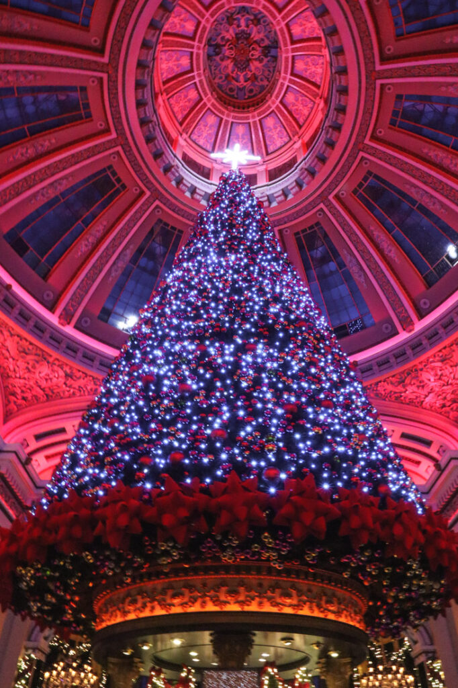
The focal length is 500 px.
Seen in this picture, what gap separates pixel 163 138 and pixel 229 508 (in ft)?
43.9

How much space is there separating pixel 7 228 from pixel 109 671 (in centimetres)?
1096

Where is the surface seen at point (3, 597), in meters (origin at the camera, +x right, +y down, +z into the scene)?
(-1.93, 2.17, 4.26)

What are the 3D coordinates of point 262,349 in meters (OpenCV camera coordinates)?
(0.35, 0.06, 5.10)

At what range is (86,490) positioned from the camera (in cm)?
450

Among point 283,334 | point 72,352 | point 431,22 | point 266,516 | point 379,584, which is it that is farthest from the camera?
point 72,352

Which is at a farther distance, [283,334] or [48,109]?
[48,109]

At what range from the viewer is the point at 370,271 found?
14469 millimetres

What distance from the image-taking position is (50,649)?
1605 cm

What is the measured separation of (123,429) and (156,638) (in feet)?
5.68

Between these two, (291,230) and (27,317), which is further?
(291,230)

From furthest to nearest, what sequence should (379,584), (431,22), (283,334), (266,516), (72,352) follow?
1. (72,352)
2. (431,22)
3. (283,334)
4. (379,584)
5. (266,516)

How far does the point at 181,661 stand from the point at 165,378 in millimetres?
2626

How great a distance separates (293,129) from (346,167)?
10.6ft

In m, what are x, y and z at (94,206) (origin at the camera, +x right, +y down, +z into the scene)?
(-3.92, -4.00, 14.50)

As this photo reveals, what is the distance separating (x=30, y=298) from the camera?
12836mm

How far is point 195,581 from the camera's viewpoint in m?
3.91

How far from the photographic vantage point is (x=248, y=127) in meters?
17.0

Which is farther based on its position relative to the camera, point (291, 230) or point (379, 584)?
point (291, 230)

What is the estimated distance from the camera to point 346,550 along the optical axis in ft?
12.4

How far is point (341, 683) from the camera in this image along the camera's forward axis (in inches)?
169

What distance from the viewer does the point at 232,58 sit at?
52.3 ft

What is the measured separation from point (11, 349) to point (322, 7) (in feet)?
37.0
